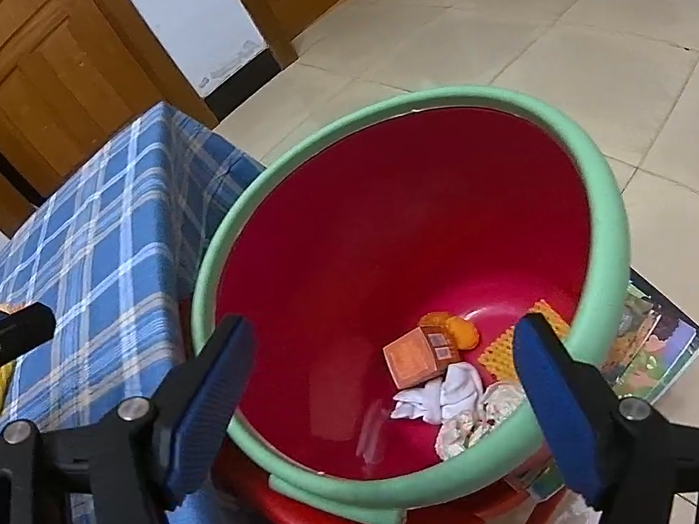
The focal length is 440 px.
Width of the small orange box please. Report lengths in cm. Answer in JSON.
=> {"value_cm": 6.4}
Estimate the camera's range to the small orange box. Report lengths in cm. Answer in JSON.
=> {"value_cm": 38.2}
